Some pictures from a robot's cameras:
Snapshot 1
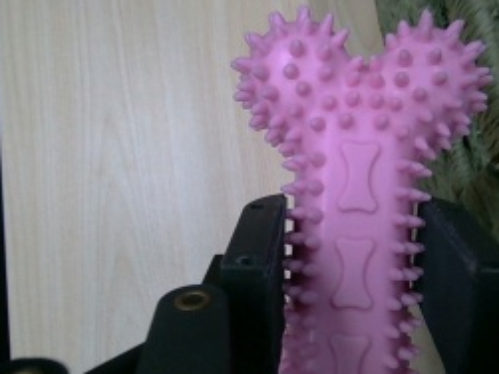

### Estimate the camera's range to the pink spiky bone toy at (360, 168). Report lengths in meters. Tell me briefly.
About 0.077 m.

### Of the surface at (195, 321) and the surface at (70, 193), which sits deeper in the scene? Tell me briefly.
Farther: the surface at (70, 193)

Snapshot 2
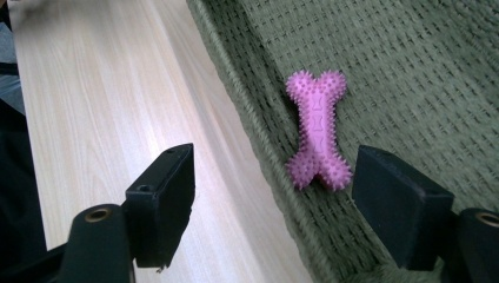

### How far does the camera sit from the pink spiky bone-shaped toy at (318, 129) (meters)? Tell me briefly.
0.231 m.

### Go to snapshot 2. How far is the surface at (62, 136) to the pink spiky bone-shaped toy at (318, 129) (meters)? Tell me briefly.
~0.297 m

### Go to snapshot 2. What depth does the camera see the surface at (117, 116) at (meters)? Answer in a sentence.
That's 0.304 m.

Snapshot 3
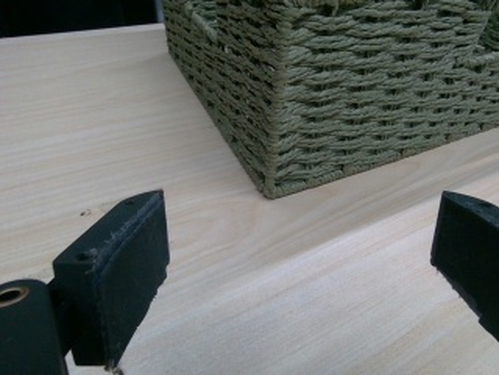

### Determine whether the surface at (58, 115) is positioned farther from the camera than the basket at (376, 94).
Yes.

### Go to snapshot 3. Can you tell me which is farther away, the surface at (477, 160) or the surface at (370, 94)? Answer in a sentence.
I think the surface at (477, 160).

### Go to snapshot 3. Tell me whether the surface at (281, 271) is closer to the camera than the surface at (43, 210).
Yes.

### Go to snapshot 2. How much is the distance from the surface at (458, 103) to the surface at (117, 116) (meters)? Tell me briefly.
Roughly 0.368 m.

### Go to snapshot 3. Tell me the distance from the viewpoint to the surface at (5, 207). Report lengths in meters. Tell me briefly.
Approximately 0.218 m.

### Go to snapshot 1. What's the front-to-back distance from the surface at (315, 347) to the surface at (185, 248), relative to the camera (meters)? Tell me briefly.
About 0.179 m further away.

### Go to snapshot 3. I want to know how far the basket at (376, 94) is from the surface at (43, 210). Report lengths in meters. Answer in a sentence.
They're about 0.221 m apart.

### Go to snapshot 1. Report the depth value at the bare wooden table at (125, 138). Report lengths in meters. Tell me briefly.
0.275 m or so.

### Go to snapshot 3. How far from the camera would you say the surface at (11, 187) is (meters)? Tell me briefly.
Close to 0.230 m.

